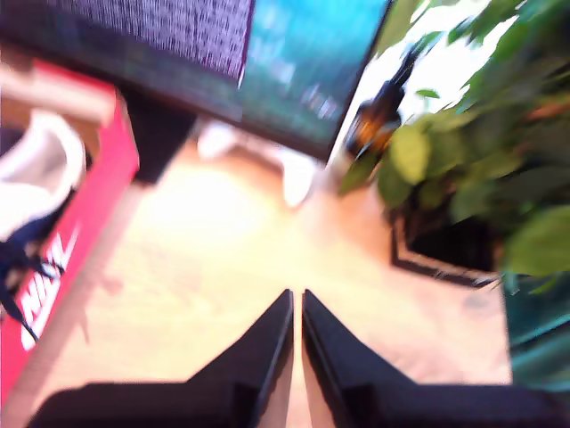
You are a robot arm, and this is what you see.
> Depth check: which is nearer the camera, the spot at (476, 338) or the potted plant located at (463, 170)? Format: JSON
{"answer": "potted plant located at (463, 170)"}
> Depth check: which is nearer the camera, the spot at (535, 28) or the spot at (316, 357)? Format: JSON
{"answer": "spot at (316, 357)"}
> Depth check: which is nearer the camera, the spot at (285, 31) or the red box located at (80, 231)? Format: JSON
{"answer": "spot at (285, 31)"}
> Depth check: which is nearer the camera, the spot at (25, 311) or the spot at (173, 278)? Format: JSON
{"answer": "spot at (25, 311)"}
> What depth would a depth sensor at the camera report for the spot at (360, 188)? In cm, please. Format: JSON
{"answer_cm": 56.1}
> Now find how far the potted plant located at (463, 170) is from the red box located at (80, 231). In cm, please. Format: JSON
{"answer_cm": 36.2}
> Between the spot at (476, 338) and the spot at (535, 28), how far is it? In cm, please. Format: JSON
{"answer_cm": 33.1}
